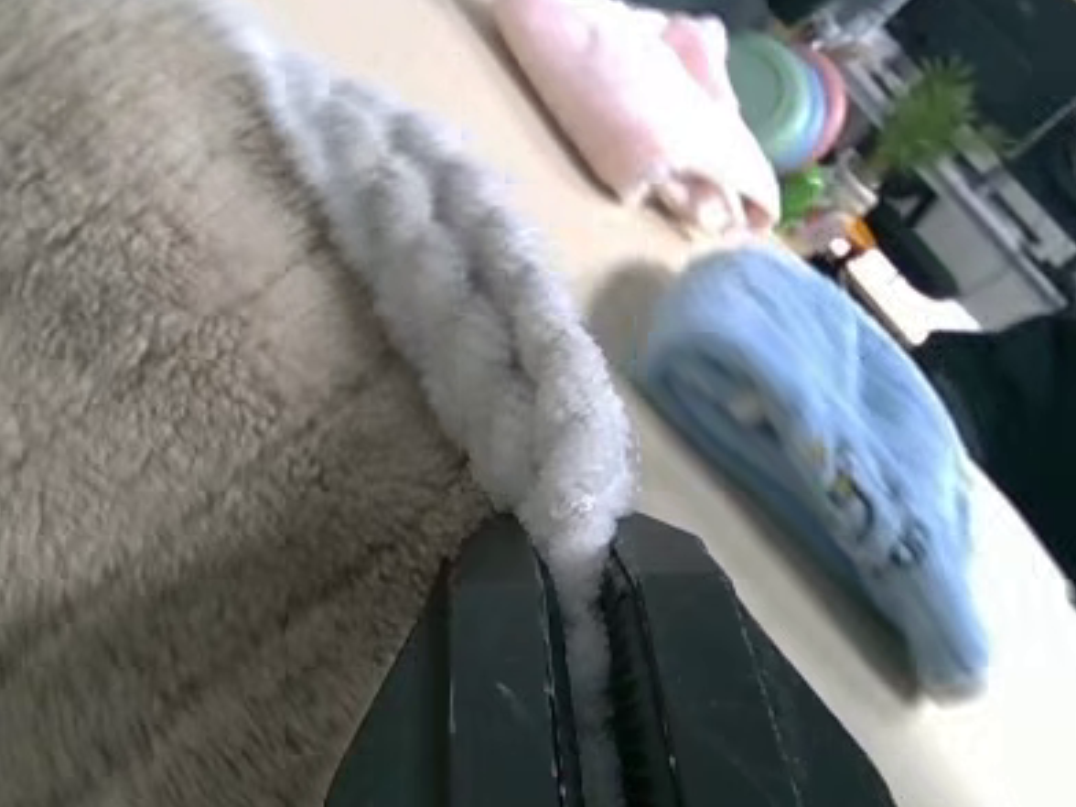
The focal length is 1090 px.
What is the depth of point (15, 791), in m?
0.082
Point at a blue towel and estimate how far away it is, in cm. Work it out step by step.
Location: (780, 380)
Edges: (680, 276), (967, 576)
Apparent size = √((967 − 680)² + (576 − 276)²) = 415 px
Actual size ≈ 14.2 cm
Depth = focal length × actual size / apparent size = 1090 × 14.2 / 415 = 37.3 cm
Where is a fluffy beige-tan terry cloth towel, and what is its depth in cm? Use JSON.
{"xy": [67, 366], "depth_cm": 9.4}
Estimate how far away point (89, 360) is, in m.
0.094
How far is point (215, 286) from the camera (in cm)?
9.9
